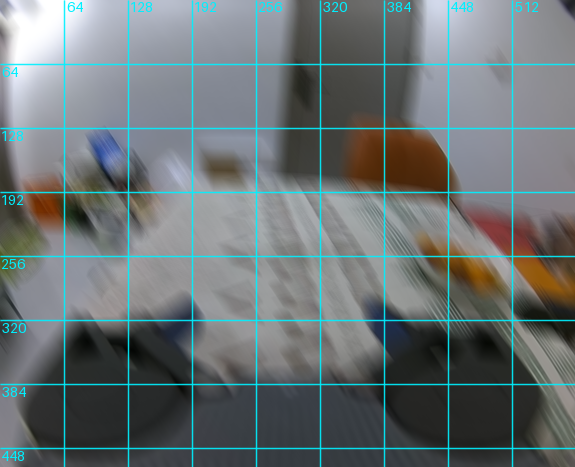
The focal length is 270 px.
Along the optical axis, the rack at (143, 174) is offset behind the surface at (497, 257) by 1362 mm.
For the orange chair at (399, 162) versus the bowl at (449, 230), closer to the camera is the bowl.
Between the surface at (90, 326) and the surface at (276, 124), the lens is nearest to the surface at (90, 326).
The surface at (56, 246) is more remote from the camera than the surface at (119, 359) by 1401 mm.
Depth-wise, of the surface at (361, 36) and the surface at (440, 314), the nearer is the surface at (440, 314).
